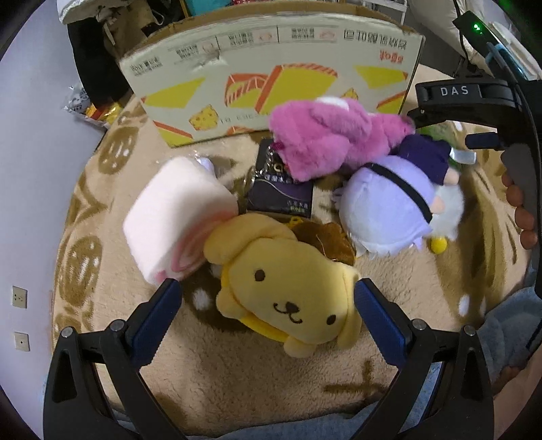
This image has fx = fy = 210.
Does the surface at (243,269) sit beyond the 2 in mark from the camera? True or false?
true

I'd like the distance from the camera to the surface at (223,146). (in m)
about 0.189 m

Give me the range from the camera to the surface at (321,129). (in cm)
about 10.9 cm

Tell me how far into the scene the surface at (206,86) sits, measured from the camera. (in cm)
about 13.5 cm

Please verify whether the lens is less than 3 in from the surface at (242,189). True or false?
false

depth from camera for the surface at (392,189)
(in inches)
about 4.1 in

